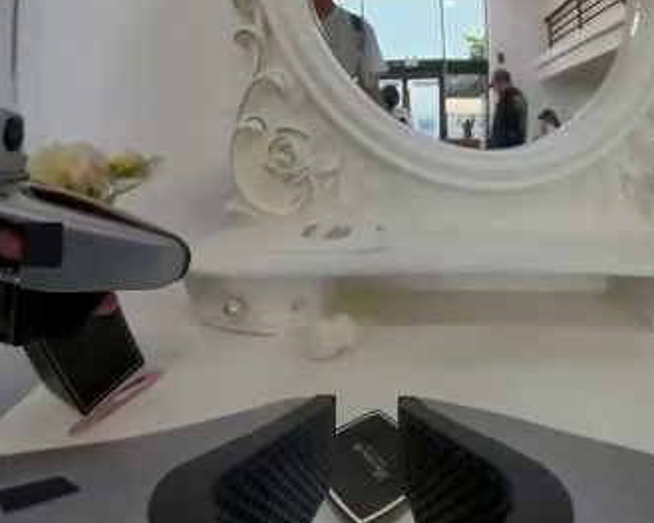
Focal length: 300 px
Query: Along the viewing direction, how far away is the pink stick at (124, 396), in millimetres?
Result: The camera is 257 millimetres from the pink stick at (124, 396).
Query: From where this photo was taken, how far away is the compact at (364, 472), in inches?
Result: Roughly 6.3 inches.
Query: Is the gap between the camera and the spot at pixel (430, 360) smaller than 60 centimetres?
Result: yes
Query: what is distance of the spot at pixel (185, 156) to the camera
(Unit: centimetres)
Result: Around 44.9 centimetres.
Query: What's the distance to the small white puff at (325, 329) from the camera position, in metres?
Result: The depth is 0.288 metres.
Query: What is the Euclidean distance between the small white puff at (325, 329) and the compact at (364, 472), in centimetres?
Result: They're about 14.4 centimetres apart.
